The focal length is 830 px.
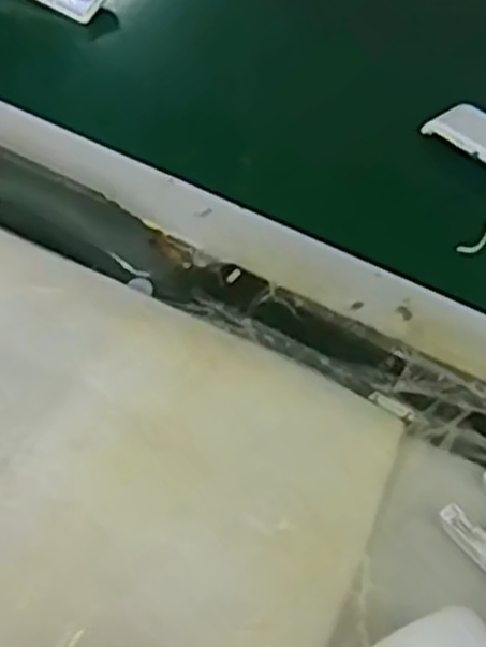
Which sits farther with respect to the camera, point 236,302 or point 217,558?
point 236,302

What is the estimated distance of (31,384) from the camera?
432 mm

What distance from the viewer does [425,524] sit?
40.6 cm

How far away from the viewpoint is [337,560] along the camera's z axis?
389mm

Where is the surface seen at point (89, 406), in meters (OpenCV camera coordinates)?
(-0.080, 0.043, 0.425)

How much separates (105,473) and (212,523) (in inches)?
2.28

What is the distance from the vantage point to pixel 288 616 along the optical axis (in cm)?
37.1

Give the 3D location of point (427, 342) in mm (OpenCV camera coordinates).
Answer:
(97, 11, 469)

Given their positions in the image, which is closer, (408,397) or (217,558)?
(217,558)

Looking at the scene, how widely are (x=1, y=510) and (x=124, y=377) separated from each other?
9.5 centimetres

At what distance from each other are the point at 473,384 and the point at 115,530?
20.2 centimetres

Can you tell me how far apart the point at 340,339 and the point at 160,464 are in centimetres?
12.6

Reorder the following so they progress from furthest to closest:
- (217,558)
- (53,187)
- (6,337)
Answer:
(53,187) > (6,337) > (217,558)

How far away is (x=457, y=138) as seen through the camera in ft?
1.778

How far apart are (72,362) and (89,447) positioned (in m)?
0.054

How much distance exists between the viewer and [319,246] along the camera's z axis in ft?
1.655

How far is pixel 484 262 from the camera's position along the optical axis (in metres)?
0.506

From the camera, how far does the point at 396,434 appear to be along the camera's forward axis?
0.427m

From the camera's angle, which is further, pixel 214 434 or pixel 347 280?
pixel 347 280

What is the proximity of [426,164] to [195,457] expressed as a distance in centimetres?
25.0

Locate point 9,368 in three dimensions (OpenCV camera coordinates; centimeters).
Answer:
(-12.6, 2.4, 43.6)

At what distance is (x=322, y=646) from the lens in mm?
369

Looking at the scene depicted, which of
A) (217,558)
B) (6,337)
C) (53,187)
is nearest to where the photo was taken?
(217,558)
